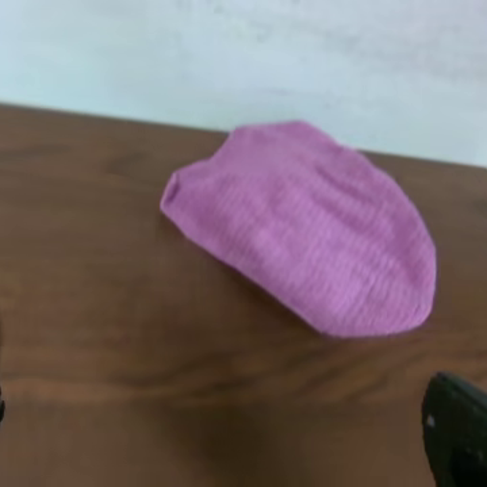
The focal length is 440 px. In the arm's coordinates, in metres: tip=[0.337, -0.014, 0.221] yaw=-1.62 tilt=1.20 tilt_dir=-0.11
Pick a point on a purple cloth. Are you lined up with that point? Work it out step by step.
Purple cloth: pixel (287, 204)
Going straight down, the gripper lands: below the image
Error right in the image: about 0.103 m
Error up in the image: about 0.280 m
Image right, in the arm's axes = (cos(yaw), sin(yaw)) = (cos(-1.62), sin(-1.62)) = (-0.049, -0.999)
Image up, in the arm's axes = (-sin(yaw), cos(yaw)) = (0.999, -0.049)
Move = error right * image right + error up * image up = 0.103 * (-0.049, -0.999) + 0.280 * (0.999, -0.049) = (0.275, -0.117) m
New position = tip + move = (0.337, -0.014) + (0.275, -0.117) = (0.612, -0.131) m
Distance to move = sqrt(0.275^2 + (-0.117)^2) = 0.299 m
Lined up (within 0.02 m)? 0.299 >= 0.02, so no
